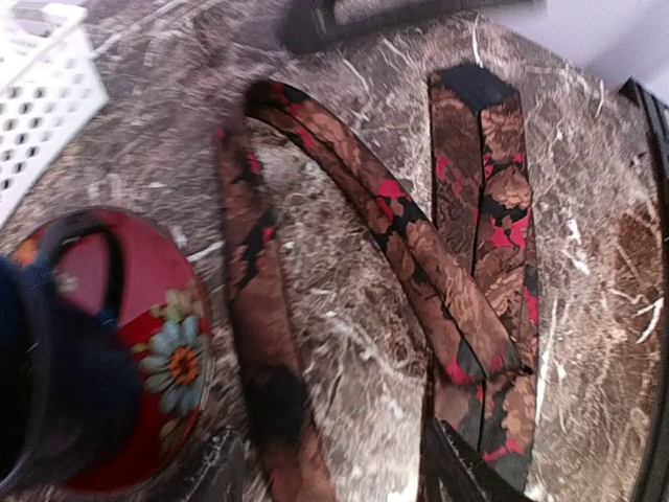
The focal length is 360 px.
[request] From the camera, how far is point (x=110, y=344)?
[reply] 13.4 centimetres
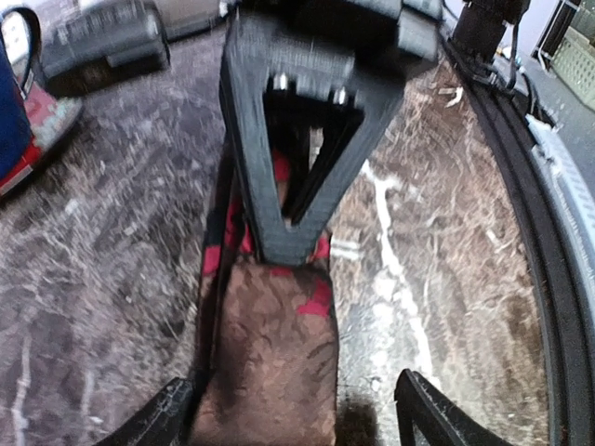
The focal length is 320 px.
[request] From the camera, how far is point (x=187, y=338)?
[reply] 11.2 centimetres
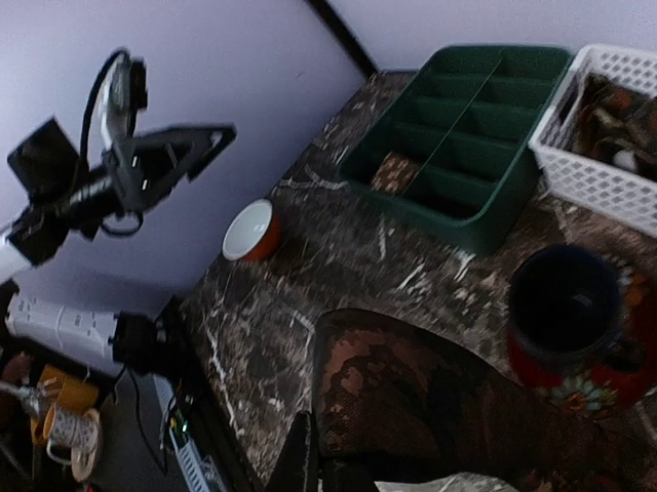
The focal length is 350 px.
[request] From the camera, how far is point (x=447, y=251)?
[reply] 41.0 centimetres
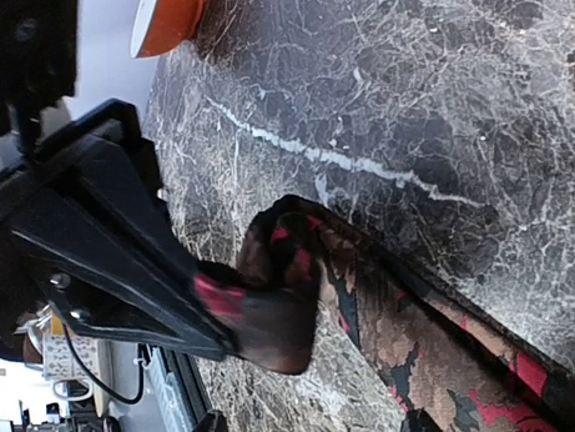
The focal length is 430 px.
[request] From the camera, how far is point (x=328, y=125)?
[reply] 20.1 centimetres
